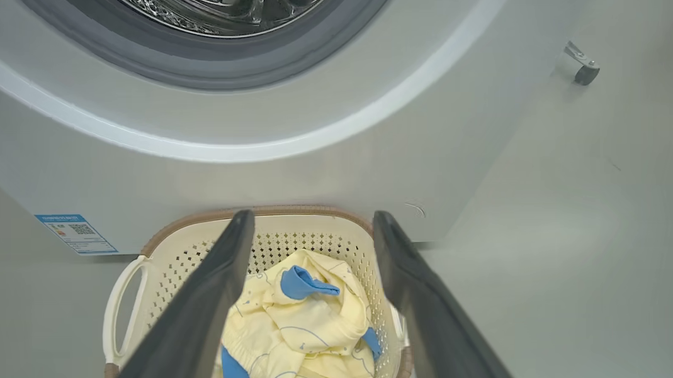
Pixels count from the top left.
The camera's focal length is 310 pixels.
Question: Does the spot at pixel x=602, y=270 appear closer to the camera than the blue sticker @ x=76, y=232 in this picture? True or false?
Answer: false

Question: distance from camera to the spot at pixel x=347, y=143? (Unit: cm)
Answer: 31.3 centimeters

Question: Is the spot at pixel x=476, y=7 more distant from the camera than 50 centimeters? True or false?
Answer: false

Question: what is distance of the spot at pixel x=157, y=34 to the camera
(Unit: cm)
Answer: 24.1 centimeters

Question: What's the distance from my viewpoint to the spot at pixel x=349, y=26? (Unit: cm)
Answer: 23.6 centimeters

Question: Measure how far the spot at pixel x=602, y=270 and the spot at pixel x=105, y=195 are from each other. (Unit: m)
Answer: 0.720 meters

